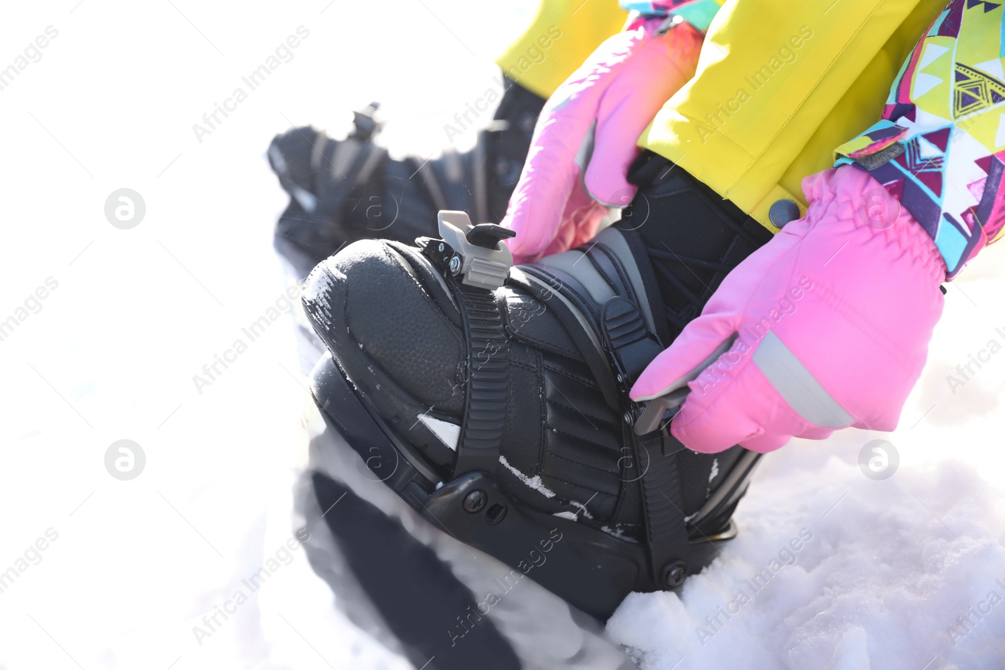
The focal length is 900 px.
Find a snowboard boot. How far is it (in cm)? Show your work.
Pixel: (525, 404)
Edge pixels: (336, 255), (713, 552)
Span in pixels = sqrt((713 - 336)^2 + (552 - 255)^2) = 480 px
Physical span ≈ 28.7 cm
Distance = focal length * physical span / span in pixels = 900 * 28.7 / 480 = 53.8 cm
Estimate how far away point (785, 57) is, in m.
0.517
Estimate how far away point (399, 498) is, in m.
0.530
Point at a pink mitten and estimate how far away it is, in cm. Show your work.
Pixel: (809, 326)
Edge pixels: (683, 440), (921, 226)
Span in pixels = sqrt((921 - 683)^2 + (440 - 226)^2) = 320 px
Physical span ≈ 17.3 cm
Distance = focal length * physical span / span in pixels = 900 * 17.3 / 320 = 48.7 cm
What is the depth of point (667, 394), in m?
0.522
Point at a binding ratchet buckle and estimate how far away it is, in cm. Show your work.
Pixel: (470, 250)
Edge pixels: (420, 237), (509, 269)
Span in pixels = sqrt((509 - 420)^2 + (269 - 237)^2) = 95 px
Physical span ≈ 5.5 cm
Distance = focal length * physical span / span in pixels = 900 * 5.5 / 95 = 52.1 cm
